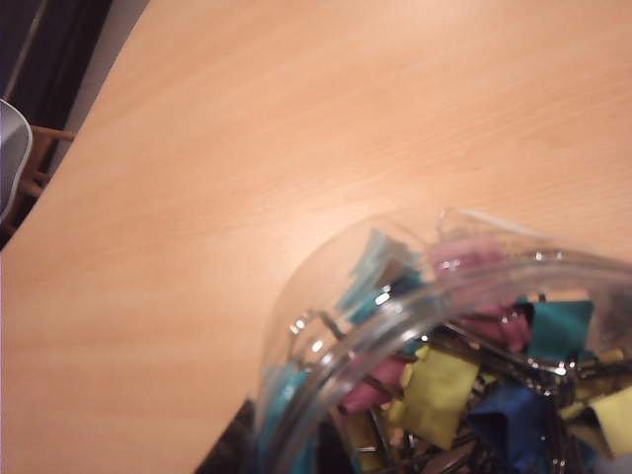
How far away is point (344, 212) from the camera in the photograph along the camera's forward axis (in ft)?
0.892

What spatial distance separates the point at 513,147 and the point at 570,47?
0.057 m

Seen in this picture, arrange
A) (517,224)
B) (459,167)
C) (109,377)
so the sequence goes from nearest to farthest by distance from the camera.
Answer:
(517,224)
(459,167)
(109,377)

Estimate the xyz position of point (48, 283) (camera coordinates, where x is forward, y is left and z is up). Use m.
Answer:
(0.478, 0.292, -0.049)

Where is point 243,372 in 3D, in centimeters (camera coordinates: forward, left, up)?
(27.9, 5.0, -8.4)

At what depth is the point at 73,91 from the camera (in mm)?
2742

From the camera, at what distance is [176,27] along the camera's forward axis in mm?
484

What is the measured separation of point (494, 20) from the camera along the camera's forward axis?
253 mm

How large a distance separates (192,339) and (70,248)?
0.241 m

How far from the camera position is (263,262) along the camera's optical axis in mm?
299

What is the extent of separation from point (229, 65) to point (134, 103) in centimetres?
15.0

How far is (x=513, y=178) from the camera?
21.8 cm

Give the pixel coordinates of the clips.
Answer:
(464, 370)

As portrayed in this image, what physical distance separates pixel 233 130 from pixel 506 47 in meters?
0.212

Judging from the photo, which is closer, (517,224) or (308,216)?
(517,224)

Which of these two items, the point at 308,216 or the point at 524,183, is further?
the point at 308,216

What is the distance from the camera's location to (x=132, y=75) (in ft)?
1.682

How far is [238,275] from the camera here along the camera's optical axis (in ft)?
1.014
